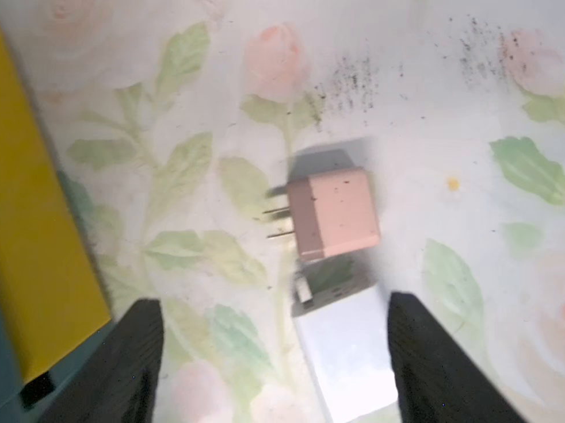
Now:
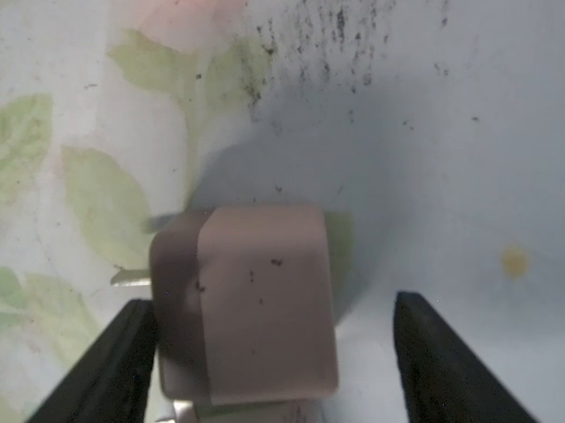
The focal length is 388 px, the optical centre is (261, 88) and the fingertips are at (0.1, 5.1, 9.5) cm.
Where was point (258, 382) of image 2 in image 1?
[344, 239]
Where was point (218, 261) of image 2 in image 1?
[320, 185]
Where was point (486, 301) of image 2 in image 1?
[443, 205]
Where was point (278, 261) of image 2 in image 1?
[347, 181]
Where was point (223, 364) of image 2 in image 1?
[328, 233]
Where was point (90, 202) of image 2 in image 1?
[236, 185]
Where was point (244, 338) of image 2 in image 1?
[336, 219]
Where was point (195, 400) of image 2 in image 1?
[317, 252]
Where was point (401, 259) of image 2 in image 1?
[400, 190]
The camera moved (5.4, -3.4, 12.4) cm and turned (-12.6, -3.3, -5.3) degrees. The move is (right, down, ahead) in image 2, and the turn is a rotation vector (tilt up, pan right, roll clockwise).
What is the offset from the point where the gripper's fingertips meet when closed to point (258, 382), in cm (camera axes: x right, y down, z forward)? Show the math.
In image 1: (344, 239)
Lens distortion: small
With the camera's turn undone = (344, 239) rotated by (12.6, 3.3, 5.3) degrees = (352, 156)
Disparity in y = 156 - 382 = -226 px
Pixels from centre = 156 - 88 = 68 px
Depth = (focal length * move down - pixels from centre * move ahead) / disparity = (388 * (-3.4) - 68 * 12.4) / (-226) = (-1319.2 - 843.2) / (-226) = -2162.4 / (-226) = 9.6 cm
Right of the camera ~ -0.1 cm
Down from the camera ~ 6.8 cm
From the fingertips = (right, down, depth) - fingertips = (-0.1, 6.8, 9.6) - (0.1, 5.1, 9.5) = (-0.2, 1.7, 0.1) cm
Between the fingers? maybe
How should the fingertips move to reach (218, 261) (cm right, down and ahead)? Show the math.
In image 1: (320, 185)
Lens distortion: small
With the camera's turn undone = (320, 185) rotated by (12.6, 3.3, 5.3) degrees = (336, 104)
Disparity in y = 104 - 261 = -157 px
Pixels from centre = 104 - 88 = 16 px
Depth = (focal length * move down - pixels from centre * move ahead) / disparity = (388 * (-3.4) - 16 * 12.4) / (-157) = (-1319.2 - 198.4) / (-157) = -1517.6 / (-157) = 9.7 cm
Right of the camera ~ -1.1 cm
Down from the camera ~ 4.0 cm
From the fingertips = (right, down, depth) - fingertips = (-1.1, 4.0, 9.7) - (0.1, 5.1, 9.5) = (-1.2, -1.1, 0.2) cm
Between the fingers? maybe
